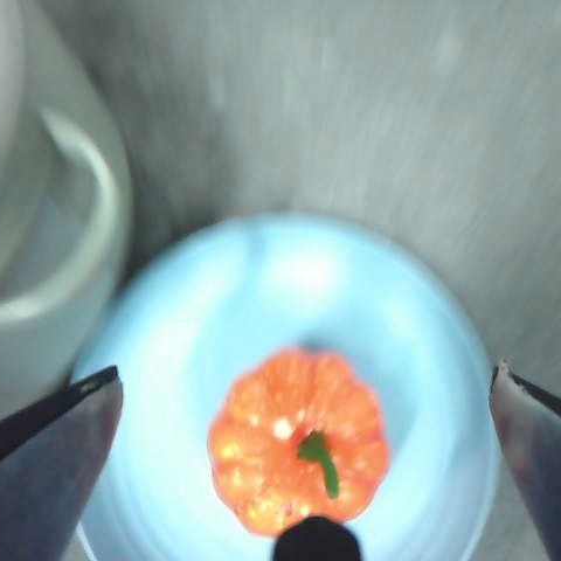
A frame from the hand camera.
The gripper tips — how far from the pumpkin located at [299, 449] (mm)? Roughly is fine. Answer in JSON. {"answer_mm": 84}
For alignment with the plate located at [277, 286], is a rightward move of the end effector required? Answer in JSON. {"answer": false}
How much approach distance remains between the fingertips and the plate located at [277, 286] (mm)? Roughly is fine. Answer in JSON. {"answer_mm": 150}
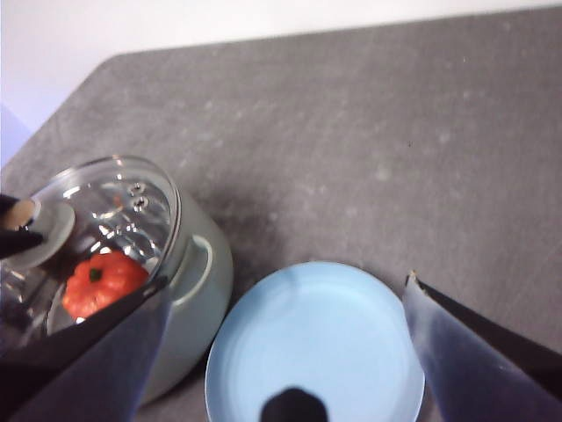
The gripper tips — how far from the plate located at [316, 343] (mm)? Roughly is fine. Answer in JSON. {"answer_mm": 271}
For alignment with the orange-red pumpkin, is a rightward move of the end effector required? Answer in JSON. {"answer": false}
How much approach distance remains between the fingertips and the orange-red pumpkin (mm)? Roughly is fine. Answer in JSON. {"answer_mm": 216}
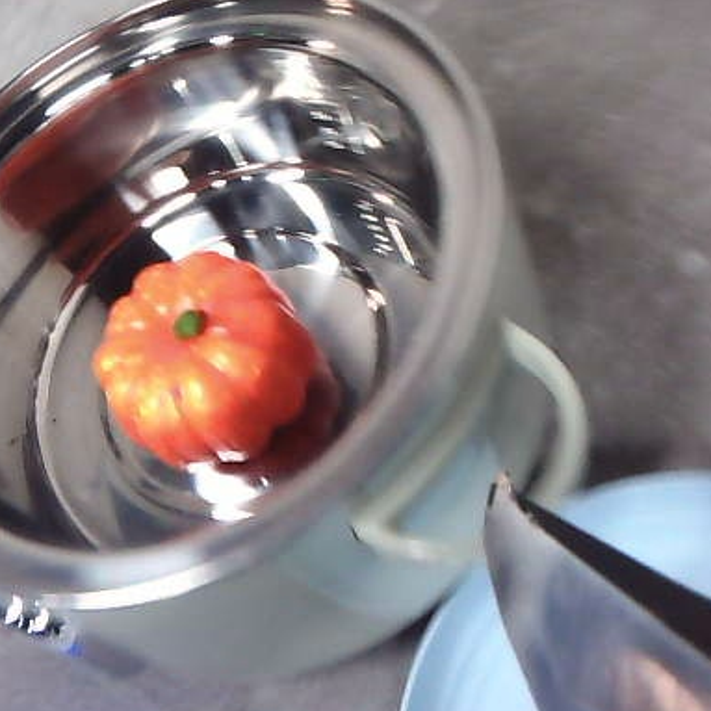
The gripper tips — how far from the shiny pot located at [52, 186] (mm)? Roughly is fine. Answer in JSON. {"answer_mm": 261}
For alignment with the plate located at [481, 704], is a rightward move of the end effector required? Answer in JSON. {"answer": true}
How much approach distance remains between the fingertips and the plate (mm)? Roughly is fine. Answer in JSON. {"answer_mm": 115}
